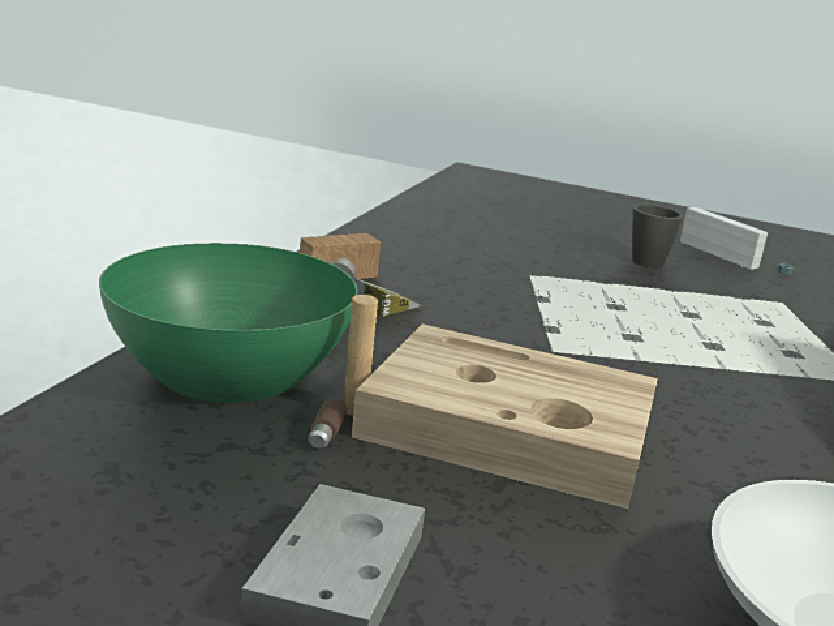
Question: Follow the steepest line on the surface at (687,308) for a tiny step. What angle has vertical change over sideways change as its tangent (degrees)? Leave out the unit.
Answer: 0

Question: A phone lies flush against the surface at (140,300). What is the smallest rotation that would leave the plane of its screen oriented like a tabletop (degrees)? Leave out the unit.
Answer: 63

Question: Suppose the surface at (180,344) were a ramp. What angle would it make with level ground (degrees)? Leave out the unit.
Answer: 76

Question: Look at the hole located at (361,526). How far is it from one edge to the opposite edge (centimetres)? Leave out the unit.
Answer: 2

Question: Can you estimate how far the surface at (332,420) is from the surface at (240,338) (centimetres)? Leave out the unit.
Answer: 8

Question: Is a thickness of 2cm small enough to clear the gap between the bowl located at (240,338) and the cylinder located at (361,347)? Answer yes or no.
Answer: No.

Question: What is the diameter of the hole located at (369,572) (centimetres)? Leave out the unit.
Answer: 1

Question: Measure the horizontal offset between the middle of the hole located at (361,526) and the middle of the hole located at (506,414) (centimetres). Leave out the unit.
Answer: 14

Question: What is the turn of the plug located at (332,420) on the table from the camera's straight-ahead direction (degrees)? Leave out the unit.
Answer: 6

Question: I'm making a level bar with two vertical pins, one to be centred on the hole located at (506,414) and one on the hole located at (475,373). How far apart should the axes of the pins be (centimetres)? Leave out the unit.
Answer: 6

